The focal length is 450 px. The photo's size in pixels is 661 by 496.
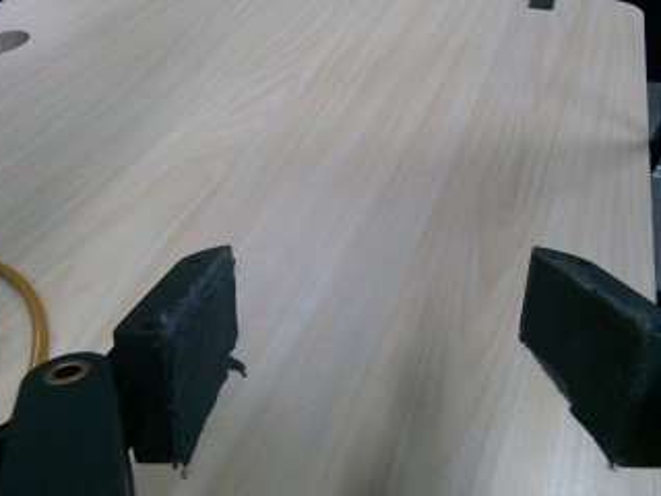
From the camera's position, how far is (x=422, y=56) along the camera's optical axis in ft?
1.143

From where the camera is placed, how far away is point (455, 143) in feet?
0.895

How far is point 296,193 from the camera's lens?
0.250 meters

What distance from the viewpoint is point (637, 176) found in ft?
0.808

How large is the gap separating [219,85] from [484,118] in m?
0.189

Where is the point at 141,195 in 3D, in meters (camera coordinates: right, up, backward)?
(-0.106, 0.030, -0.254)

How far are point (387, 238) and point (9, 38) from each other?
0.405 meters

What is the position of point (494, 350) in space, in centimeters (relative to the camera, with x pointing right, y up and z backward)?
(6.7, -4.2, -18.1)

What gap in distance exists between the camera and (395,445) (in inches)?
6.24

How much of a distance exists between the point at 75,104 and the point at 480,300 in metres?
0.306

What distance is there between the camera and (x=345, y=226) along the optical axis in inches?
9.11

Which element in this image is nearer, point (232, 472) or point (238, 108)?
point (232, 472)

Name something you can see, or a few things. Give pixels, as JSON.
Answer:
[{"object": "ring", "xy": [29, 300]}]

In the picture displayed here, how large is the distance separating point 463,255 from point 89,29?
1.305ft

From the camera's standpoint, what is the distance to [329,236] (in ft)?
0.744

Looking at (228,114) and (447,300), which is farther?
(228,114)

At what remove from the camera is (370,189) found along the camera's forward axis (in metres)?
0.249

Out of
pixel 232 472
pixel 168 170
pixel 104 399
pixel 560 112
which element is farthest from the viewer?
pixel 560 112
